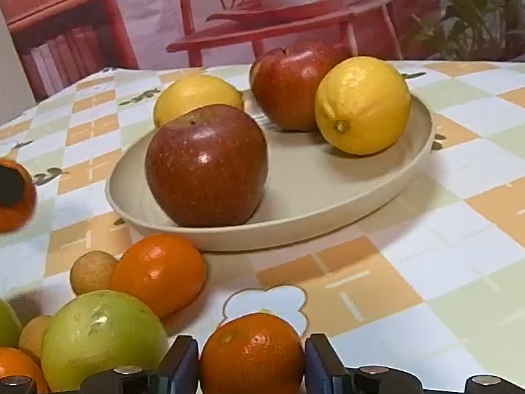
**If a grasp were aimed at the exact centre of this view, on which side of the gripper would the lemon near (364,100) be, right or left?**
right

**Put a dot at the midpoint of the lemon and the brownish apple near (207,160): is the lemon to the dot's left or right?**
right

